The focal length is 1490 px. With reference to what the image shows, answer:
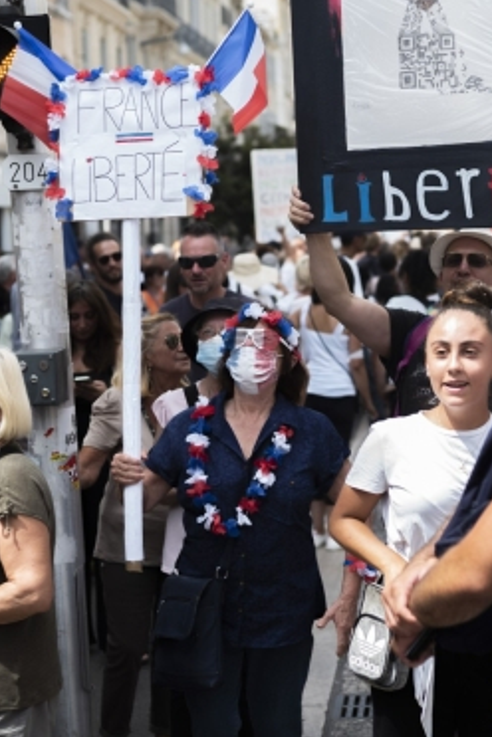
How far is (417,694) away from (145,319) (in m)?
3.03

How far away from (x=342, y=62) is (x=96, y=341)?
2927 mm

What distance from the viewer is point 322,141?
16.7 ft

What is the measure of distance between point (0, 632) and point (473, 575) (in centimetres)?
184

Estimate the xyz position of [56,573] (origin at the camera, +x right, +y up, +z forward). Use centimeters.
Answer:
(-68, -73, 538)

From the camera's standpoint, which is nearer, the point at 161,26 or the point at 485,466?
the point at 485,466

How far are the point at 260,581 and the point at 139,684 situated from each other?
8.85 ft

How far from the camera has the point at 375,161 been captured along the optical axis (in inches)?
200

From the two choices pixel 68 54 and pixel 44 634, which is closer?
pixel 44 634

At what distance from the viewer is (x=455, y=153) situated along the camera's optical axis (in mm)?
5074

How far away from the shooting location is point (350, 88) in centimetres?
509

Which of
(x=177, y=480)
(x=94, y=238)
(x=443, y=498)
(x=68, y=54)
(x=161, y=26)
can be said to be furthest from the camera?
(x=161, y=26)

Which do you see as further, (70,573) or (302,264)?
(302,264)

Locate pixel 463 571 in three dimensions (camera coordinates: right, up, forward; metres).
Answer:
(0.41, -0.38, 2.82)

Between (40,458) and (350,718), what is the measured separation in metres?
2.01

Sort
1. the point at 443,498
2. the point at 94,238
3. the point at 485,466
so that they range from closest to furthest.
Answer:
the point at 485,466
the point at 443,498
the point at 94,238

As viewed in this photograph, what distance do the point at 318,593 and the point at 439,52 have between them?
6.17 feet

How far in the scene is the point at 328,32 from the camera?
506cm

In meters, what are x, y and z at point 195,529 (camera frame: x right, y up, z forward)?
(-0.17, -0.53, 4.96)

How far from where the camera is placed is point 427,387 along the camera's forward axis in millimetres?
4980

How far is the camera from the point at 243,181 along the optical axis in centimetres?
4312

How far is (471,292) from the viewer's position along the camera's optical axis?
15.7ft

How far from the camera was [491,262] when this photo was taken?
227 inches
